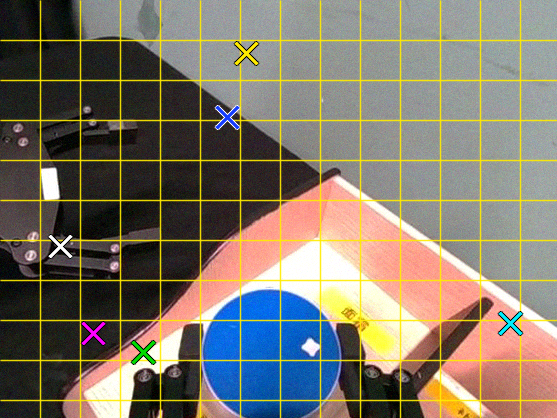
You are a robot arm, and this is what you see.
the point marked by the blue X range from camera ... 21.7 in
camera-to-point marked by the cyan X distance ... 8.7 in
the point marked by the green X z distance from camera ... 8.9 in
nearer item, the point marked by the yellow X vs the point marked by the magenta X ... The point marked by the magenta X
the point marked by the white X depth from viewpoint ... 8.8 in
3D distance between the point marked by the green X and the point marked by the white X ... 2.8 in
